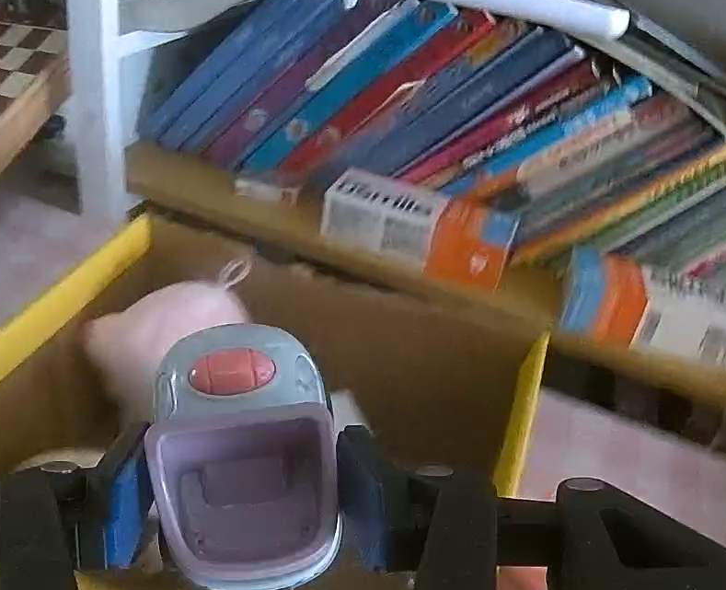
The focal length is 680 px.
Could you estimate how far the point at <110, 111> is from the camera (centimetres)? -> 52.5 cm.
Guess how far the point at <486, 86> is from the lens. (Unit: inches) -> 19.3 in.
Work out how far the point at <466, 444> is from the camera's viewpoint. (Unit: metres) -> 0.380 m.
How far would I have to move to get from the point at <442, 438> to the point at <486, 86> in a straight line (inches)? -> 10.2 in.
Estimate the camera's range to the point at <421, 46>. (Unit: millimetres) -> 491 mm.
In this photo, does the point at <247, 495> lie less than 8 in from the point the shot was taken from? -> Yes.
